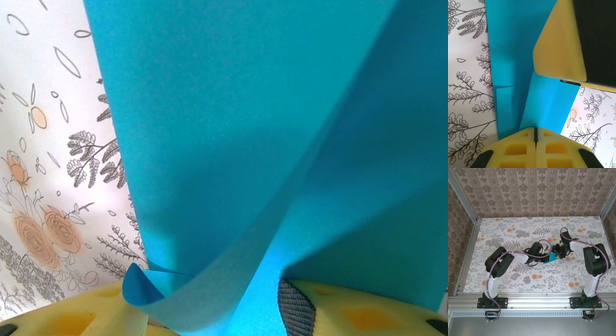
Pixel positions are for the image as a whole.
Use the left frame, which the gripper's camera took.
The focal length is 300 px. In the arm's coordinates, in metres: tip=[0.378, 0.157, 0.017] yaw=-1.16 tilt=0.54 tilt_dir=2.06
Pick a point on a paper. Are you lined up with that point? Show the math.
Paper: at (237, 146)
Spot straight below the gripper: (220, 287)
Gap right in the picture ≈ 0.002 m
Gap up in the picture ≈ 0.046 m
Picture right, in the arm's axes = (cos(yaw), sin(yaw)) = (cos(-1.16), sin(-1.16)) = (0.399, -0.917)
Picture up, in the arm's axes = (-sin(yaw), cos(yaw)) = (0.917, 0.399)
Move = gap right * picture right + gap up * picture up = 0.002 * (0.399, -0.917) + 0.046 * (0.917, 0.399) = (0.043, 0.017) m
New position = tip + move = (0.378, 0.157) + (0.043, 0.017) = (0.421, 0.174) m
Distance to move = sqrt(0.043^2 + 0.017^2) = 0.046 m
Lined up (within 0.02 m)? 0.046 >= 0.02, so no
